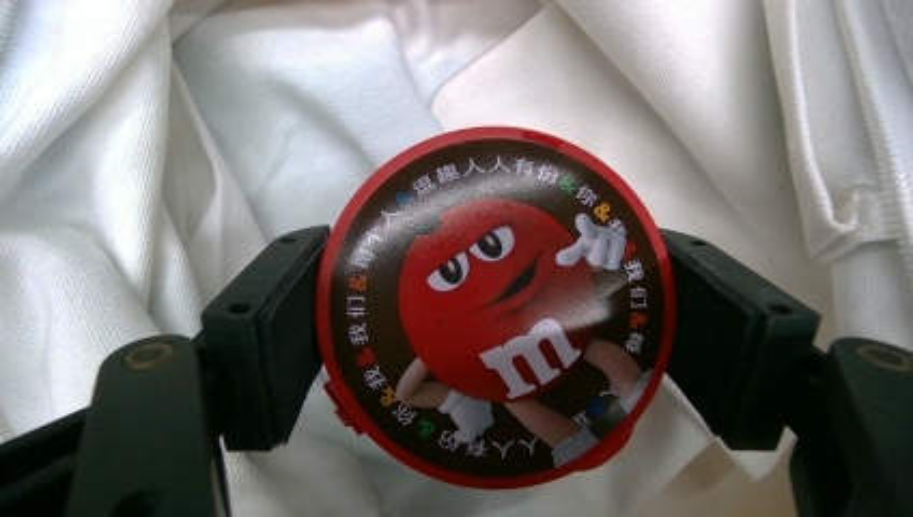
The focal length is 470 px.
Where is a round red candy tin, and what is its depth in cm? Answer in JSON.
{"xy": [496, 296], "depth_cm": 7.1}
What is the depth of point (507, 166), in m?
0.073
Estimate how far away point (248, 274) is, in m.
0.079
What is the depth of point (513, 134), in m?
0.074
